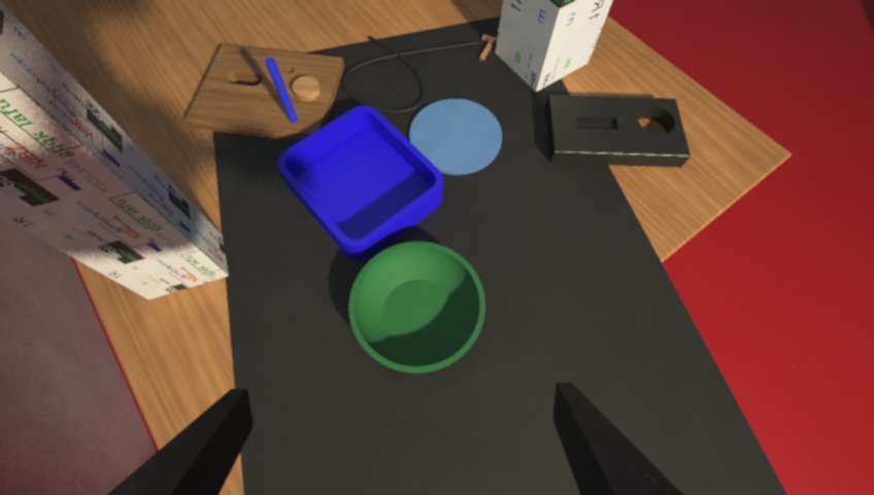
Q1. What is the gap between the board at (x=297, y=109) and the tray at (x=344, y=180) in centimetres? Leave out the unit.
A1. 0.8

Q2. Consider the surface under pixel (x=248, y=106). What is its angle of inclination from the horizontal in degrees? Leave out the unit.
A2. 0

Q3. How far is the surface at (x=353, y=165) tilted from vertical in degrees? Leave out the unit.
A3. 90

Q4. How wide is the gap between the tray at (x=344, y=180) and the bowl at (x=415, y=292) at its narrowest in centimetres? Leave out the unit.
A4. 1.4

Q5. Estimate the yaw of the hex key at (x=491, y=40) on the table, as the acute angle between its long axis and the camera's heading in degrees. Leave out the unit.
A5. 24

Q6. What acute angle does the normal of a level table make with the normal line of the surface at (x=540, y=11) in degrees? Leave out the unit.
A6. 90

